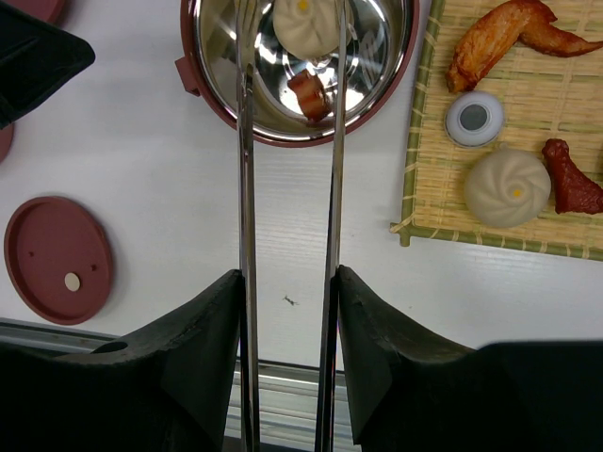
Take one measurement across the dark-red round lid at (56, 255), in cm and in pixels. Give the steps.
Physical size ≈ 14.3 cm
Opposite edges: (35, 199), (82, 321)
Apparent size = √((82 − 35)² + (321 − 199)²) = 131 px
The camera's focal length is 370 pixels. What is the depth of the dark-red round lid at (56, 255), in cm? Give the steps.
Distance = focal length × physical size / apparent size = 370 × 14.3 / 131 = 40.4 cm
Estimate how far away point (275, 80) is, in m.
0.309
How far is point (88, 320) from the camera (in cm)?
43.3
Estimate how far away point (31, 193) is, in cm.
40.6
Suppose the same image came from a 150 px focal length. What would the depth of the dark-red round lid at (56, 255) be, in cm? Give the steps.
Distance = focal length × physical size / apparent size = 150 × 14.3 / 131 = 16.4 cm
